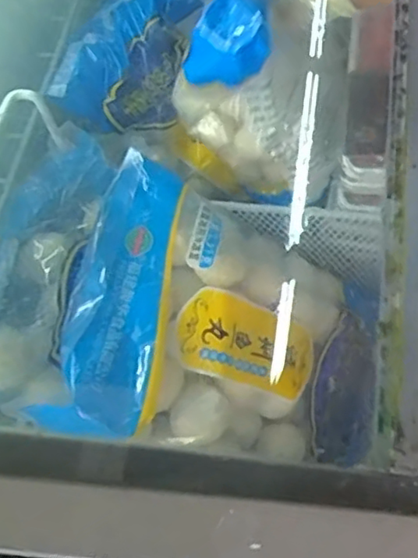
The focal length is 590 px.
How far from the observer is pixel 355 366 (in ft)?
1.94

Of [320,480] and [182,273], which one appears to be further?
[182,273]

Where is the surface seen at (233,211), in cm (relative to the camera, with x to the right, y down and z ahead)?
(2.5, -6.6, 57.3)

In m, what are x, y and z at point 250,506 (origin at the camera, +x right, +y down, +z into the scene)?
(0.014, 0.071, 0.197)

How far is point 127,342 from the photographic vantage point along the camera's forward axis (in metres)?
0.49

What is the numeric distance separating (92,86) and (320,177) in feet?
0.76

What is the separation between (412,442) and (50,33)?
0.49 m

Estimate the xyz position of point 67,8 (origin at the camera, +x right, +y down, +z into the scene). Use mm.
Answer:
(-132, -256, 564)

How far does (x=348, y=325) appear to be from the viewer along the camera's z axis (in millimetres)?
589

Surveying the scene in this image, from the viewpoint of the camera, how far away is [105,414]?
456 millimetres

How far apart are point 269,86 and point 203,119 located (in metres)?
0.07

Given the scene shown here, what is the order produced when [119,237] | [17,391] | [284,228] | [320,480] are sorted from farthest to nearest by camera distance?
1. [284,228]
2. [119,237]
3. [17,391]
4. [320,480]

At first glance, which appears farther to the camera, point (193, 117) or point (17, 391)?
point (193, 117)

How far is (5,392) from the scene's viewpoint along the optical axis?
1.512ft

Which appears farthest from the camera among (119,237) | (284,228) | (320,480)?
(284,228)

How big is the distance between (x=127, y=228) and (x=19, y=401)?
15.4cm

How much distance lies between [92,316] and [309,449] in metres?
0.23

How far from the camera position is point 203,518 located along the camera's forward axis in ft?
0.65

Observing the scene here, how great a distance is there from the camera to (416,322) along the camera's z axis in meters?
0.22

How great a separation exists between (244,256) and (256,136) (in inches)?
4.23

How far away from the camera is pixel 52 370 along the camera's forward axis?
0.48 m

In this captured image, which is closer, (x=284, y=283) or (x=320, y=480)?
(x=320, y=480)

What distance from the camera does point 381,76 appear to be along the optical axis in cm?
47.8
